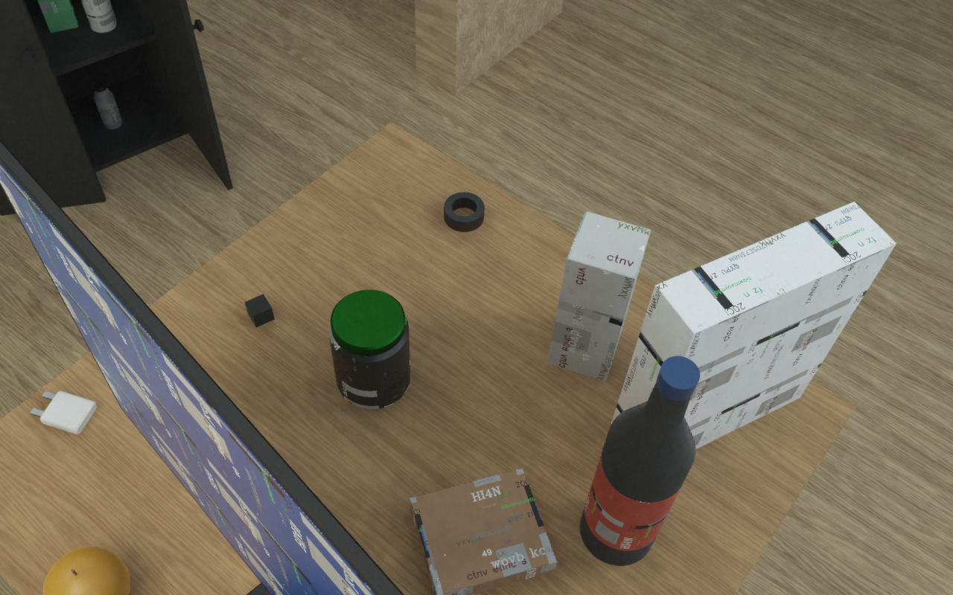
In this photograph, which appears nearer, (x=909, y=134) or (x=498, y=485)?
(x=498, y=485)

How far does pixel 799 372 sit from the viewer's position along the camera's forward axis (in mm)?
971

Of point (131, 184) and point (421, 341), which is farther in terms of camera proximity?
point (131, 184)

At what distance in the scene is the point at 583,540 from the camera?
0.93 m

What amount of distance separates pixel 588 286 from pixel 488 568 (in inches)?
11.53

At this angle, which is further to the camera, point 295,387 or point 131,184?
point 131,184

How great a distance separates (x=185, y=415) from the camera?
562 mm

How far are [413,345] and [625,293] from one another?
0.27 meters

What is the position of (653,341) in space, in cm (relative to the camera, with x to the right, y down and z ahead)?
(15.8, 3.9, 82.5)

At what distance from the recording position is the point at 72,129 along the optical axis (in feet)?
7.10

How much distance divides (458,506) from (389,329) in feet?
0.62

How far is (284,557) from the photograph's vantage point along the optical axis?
0.58 meters

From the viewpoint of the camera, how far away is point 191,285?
3.623 feet

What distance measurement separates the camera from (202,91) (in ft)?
7.05

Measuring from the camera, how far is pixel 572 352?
1.02 meters

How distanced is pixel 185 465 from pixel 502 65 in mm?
2223

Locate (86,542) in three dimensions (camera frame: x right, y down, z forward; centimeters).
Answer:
(-38.5, 24.3, 91.0)
